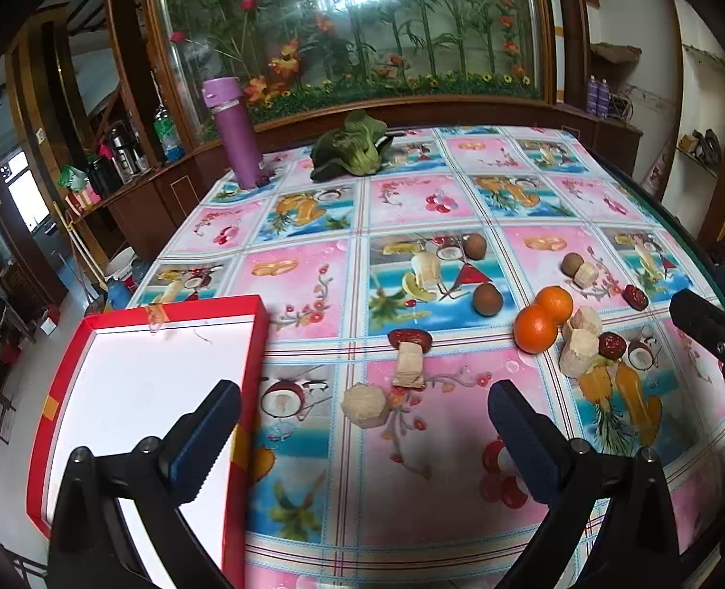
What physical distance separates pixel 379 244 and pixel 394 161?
24.3 cm

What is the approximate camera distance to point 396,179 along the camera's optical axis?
0.40m

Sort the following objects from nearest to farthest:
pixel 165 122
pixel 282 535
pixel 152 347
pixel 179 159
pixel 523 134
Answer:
pixel 282 535
pixel 152 347
pixel 523 134
pixel 165 122
pixel 179 159

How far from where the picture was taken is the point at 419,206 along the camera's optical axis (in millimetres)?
338

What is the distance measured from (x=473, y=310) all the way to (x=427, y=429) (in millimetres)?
103

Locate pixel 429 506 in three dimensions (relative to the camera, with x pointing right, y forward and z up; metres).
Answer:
(0.037, 0.127, -0.117)

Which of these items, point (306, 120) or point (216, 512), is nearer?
point (216, 512)

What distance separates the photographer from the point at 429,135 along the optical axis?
0.50 meters

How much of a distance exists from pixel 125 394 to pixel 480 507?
0.29 metres

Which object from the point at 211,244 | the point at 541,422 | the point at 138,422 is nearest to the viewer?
the point at 541,422

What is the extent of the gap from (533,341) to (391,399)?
0.10m

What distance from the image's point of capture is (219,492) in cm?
13.7

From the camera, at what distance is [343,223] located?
33.5 cm

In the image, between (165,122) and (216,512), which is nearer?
(216,512)

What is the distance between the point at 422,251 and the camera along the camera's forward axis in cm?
27.8

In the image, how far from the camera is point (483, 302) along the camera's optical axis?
0.20 meters

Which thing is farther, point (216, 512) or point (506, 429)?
point (216, 512)

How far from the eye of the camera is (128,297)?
1.25 m

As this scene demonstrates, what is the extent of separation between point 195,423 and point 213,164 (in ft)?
4.83

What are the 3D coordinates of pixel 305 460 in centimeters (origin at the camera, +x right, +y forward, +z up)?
(-3.5, 15.8, -10.2)

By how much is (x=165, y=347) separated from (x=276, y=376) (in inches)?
4.98

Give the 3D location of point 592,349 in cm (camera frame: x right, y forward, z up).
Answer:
(15.3, 14.7, -3.6)

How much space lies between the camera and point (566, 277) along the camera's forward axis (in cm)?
22.7
